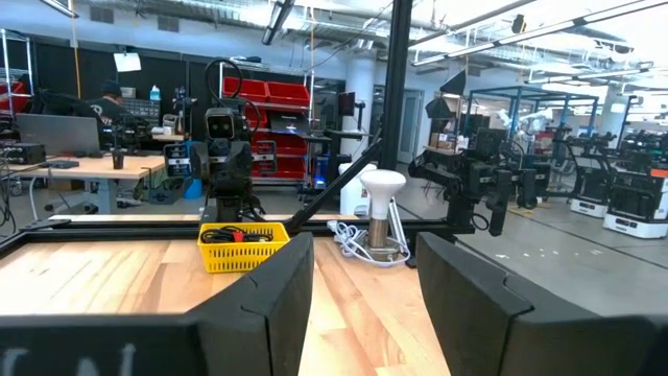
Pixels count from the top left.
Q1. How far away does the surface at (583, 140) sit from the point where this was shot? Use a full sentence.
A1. The surface at (583, 140) has a depth from the camera of 481 centimetres.

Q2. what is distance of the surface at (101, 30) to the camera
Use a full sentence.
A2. From the viewpoint of this photo, the surface at (101, 30) is 435 centimetres away.

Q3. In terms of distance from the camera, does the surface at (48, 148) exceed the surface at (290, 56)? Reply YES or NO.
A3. NO.

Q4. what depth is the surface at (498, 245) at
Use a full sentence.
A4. Seen from the camera, the surface at (498, 245) lies at a depth of 347 centimetres.

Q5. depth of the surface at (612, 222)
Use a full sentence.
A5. In this image, the depth of the surface at (612, 222) is roughly 454 centimetres.

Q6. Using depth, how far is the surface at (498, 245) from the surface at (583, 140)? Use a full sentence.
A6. In the real scene, the surface at (498, 245) and the surface at (583, 140) are separated by 265 centimetres, point to point.

